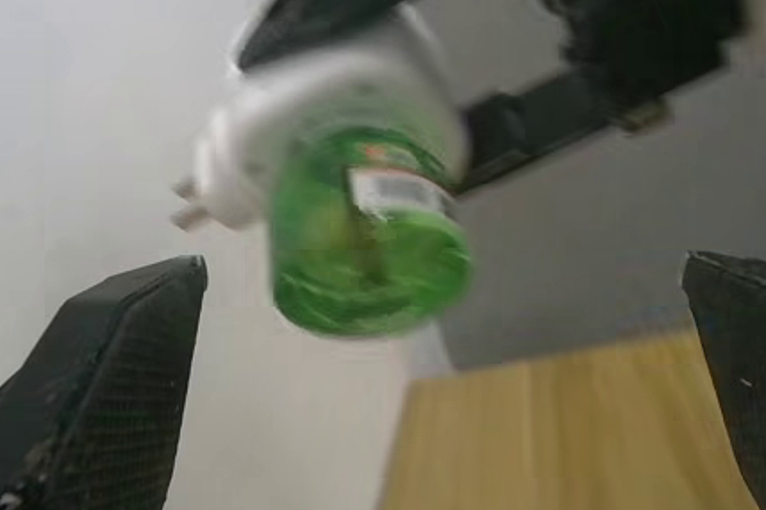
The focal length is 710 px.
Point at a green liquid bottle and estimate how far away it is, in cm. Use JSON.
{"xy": [370, 246], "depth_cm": 12.4}
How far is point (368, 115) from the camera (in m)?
0.15
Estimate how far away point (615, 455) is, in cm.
44.5
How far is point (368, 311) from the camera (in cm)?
12.9
